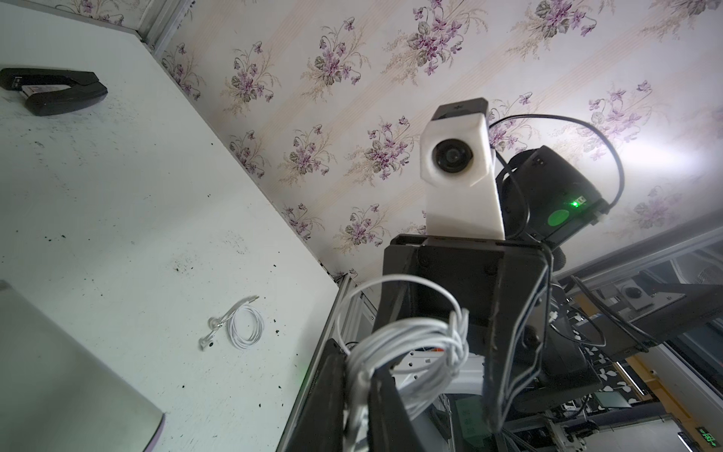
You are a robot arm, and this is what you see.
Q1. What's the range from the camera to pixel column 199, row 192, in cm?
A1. 47.6

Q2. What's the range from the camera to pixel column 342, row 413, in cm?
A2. 7.2

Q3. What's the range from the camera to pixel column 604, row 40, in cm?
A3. 47.0

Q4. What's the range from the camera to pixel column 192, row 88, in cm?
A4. 64.5

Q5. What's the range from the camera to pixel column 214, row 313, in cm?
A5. 39.0

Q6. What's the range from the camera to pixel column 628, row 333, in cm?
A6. 40.6

